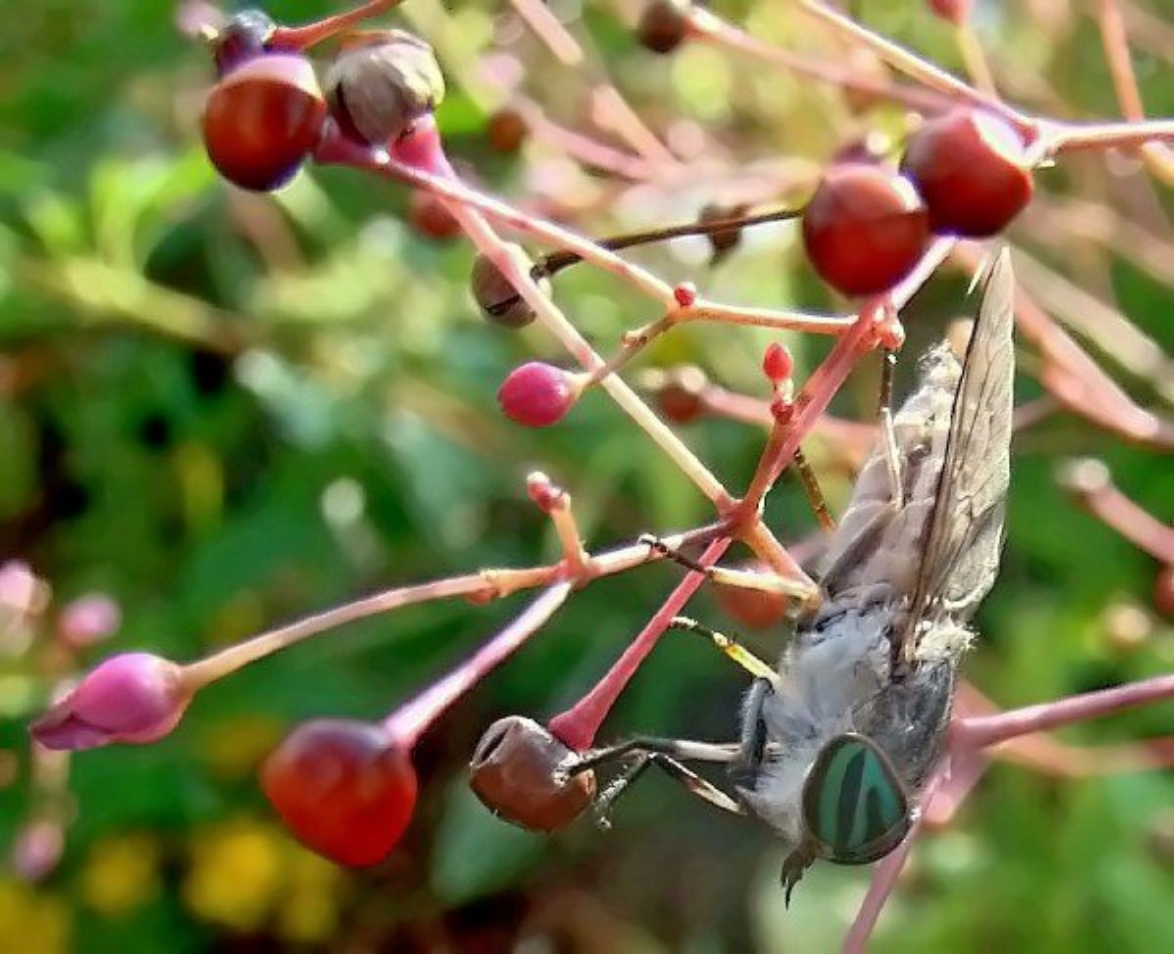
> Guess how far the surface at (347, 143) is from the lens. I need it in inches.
About 2.9 in from the camera.
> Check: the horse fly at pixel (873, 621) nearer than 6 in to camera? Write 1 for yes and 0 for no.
1
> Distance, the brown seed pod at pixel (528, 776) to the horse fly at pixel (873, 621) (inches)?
Around 0.4 in, point to point.
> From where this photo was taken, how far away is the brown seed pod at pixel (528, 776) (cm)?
Somewhere near 7.4 cm.
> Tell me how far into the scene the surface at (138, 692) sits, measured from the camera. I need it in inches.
Estimated at 2.8 in.
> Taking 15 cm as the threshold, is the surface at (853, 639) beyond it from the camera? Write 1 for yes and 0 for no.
0
